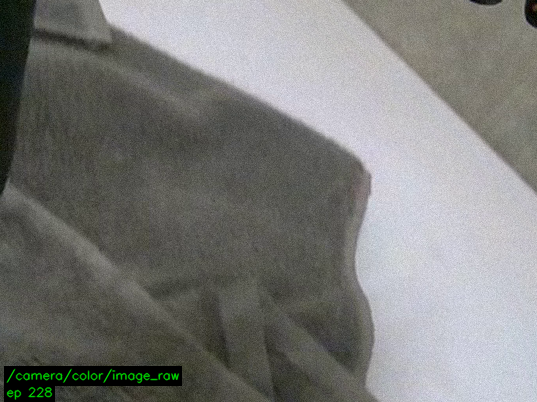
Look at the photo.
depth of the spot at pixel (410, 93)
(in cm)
68.7 cm

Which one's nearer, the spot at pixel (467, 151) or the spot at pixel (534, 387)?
the spot at pixel (534, 387)

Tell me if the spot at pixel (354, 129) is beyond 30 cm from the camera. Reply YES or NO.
YES

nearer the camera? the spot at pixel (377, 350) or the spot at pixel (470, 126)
the spot at pixel (377, 350)

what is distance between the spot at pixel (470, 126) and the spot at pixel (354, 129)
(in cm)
21.6 cm

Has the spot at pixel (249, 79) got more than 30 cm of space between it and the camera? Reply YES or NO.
YES

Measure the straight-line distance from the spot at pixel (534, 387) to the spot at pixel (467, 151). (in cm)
29.1 cm

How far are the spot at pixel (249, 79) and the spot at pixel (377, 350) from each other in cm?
25.9 cm

